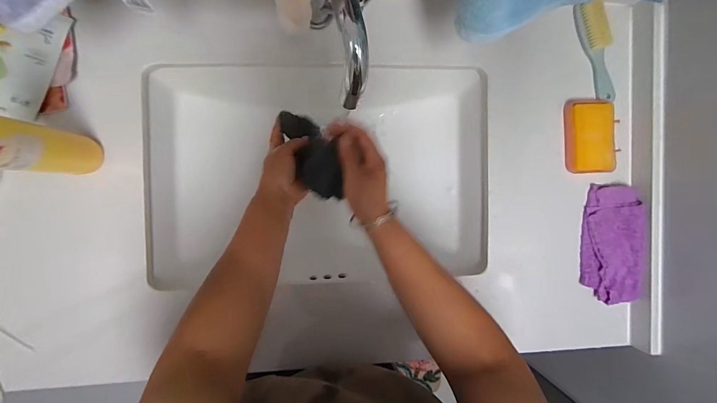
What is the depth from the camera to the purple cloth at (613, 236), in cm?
56.0
